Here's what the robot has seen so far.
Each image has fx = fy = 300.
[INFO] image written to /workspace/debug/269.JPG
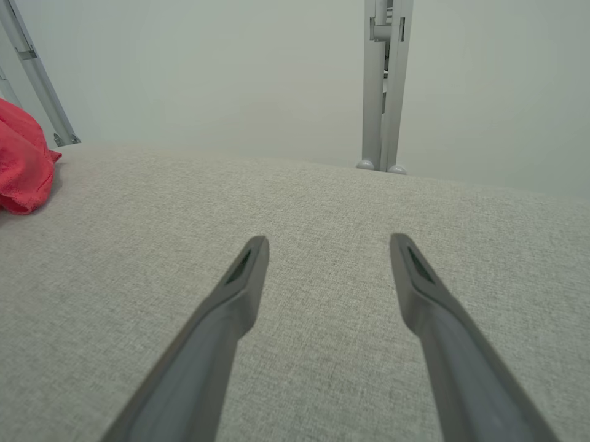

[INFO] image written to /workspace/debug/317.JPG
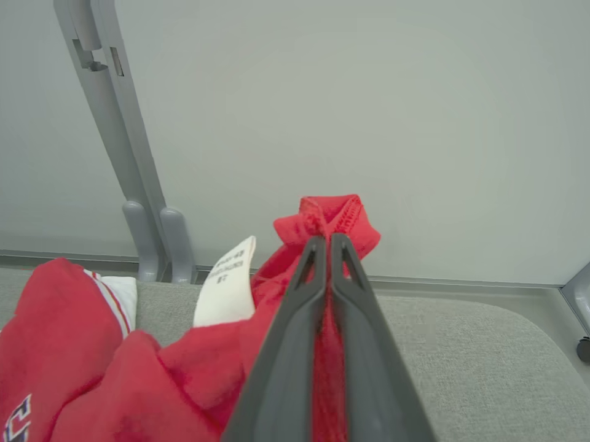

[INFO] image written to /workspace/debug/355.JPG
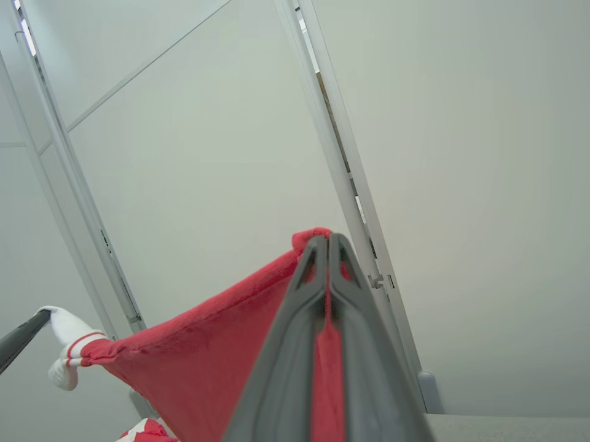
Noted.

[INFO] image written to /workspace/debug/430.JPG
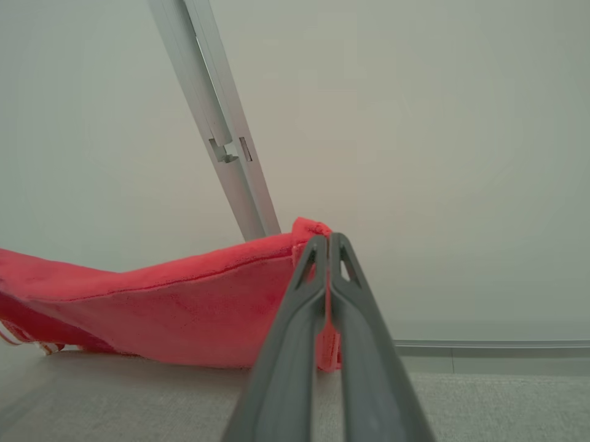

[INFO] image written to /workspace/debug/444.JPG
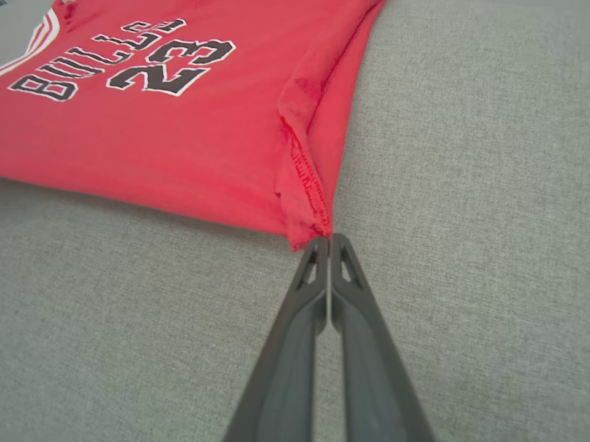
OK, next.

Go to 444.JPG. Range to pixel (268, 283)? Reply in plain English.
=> Its depth is about 18.4 centimetres.
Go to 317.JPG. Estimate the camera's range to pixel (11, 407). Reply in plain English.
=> The depth is 21.0 centimetres.
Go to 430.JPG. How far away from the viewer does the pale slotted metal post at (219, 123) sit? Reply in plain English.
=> Roughly 42.1 centimetres from the viewpoint.
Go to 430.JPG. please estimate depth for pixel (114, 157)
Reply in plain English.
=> 50.2 centimetres, roughly.
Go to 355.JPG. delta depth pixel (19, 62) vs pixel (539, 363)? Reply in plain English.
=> About 57.0 centimetres further away.
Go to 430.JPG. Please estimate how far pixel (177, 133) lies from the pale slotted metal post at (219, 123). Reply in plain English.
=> Straight line: 7.5 centimetres.
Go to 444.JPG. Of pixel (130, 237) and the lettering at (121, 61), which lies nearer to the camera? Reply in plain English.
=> It looks like pixel (130, 237) is nearer.
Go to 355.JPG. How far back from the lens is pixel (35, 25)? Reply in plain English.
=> It's 108.5 centimetres away.
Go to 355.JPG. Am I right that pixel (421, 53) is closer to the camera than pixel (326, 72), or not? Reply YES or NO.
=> YES
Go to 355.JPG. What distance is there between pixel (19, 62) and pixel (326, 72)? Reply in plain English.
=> It comes to 122.1 centimetres.
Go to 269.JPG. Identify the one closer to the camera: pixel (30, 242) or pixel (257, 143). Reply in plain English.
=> Closer: pixel (30, 242)
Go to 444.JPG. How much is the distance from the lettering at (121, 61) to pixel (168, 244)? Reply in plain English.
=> roughly 18.6 centimetres
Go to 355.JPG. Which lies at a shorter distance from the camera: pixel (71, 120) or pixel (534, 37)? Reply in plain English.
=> Looks like pixel (534, 37).
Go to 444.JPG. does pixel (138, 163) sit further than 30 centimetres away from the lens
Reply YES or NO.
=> NO
